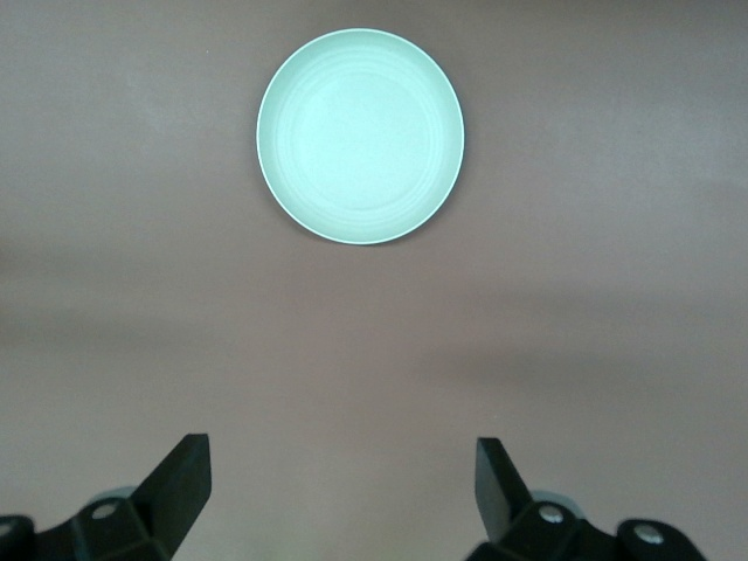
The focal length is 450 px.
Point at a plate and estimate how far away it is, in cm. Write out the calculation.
Pixel: (362, 129)
Edge pixels: (359, 29), (359, 243)
Apparent span = 243 - 29 = 214 px
True span ~ 22.7 cm
Distance from the camera = focal length * true span / apparent span = 450 * 22.7 / 214 = 47.7 cm
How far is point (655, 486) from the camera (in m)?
0.607
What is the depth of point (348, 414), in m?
0.585
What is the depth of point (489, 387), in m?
0.576
